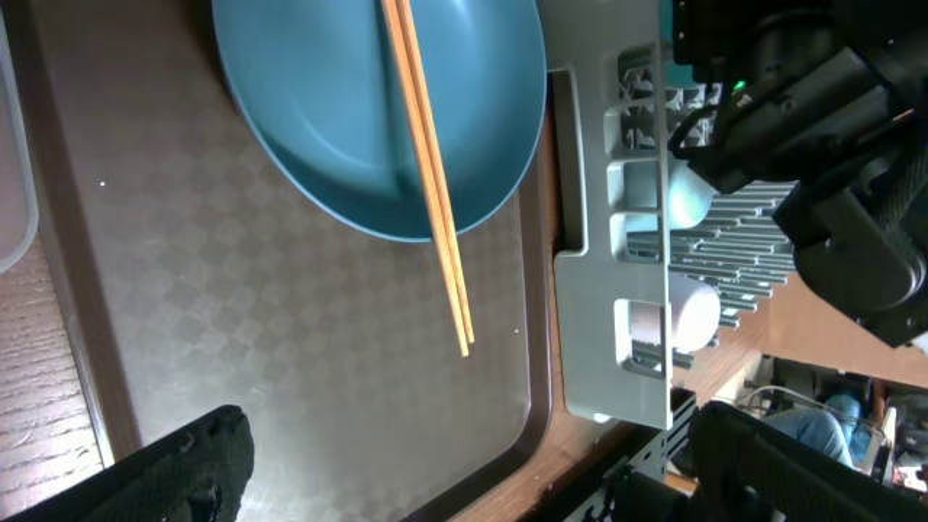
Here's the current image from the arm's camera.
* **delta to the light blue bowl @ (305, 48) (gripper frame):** 3.4 inches to the left, 2.5 inches up, 8.1 inches forward.
